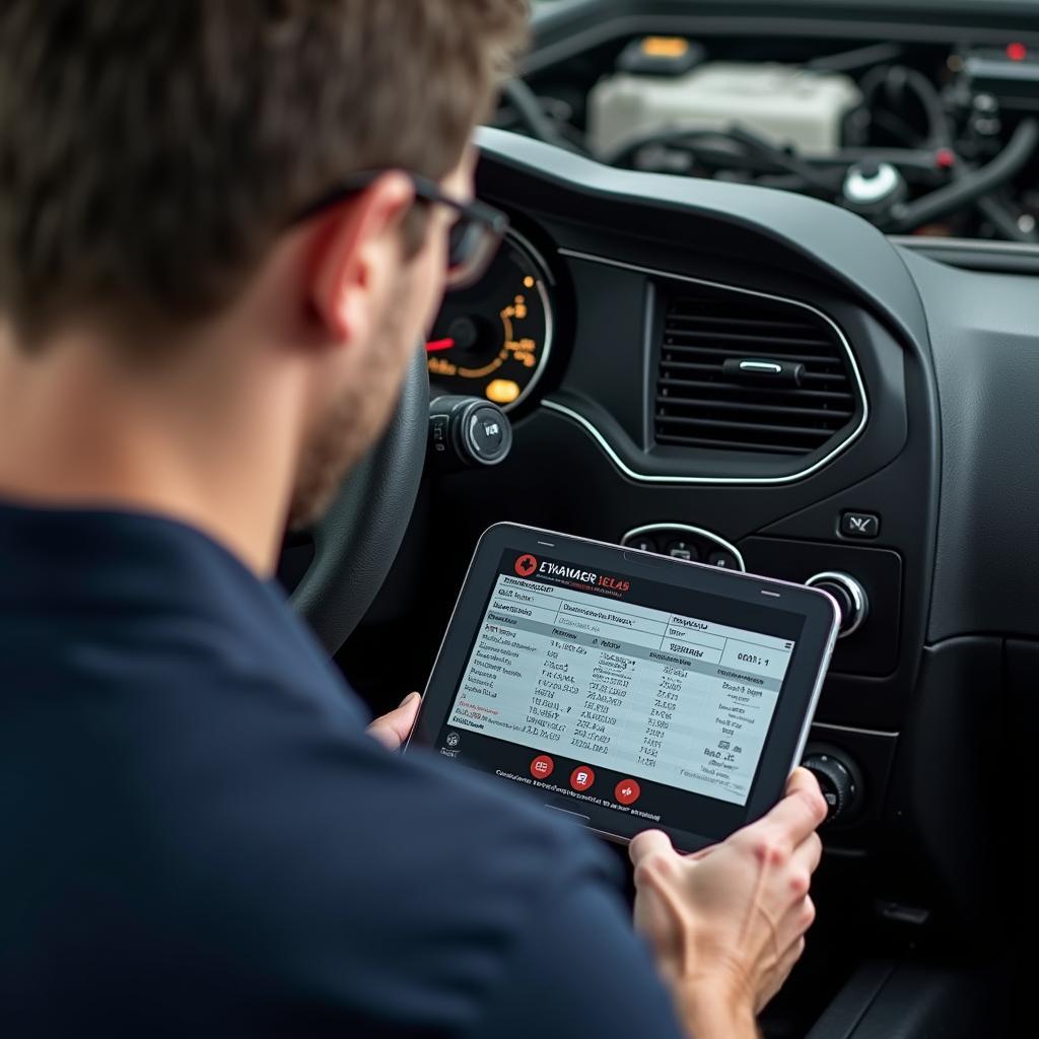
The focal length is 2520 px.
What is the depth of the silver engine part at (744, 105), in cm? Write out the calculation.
Edges: (588, 105), (858, 104)
True size ≈ 29.3 cm
Size in the image = √((858 - 588)² + (105 - 104)²) = 270 px
Depth = focal length × true size / size in the image = 2520 × 29.3 / 270 = 273.5 cm
